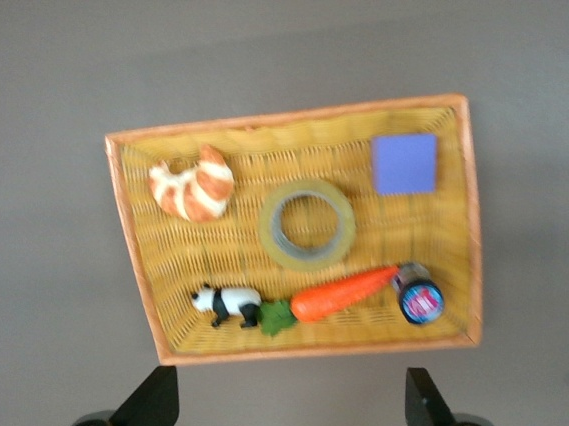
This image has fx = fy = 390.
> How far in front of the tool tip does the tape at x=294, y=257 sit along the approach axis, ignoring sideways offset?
299 mm
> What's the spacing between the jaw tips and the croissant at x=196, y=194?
330 mm
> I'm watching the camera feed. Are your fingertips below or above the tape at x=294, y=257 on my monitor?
below
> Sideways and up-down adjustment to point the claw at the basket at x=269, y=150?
left: 47 mm, up: 149 mm
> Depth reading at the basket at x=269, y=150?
473 mm
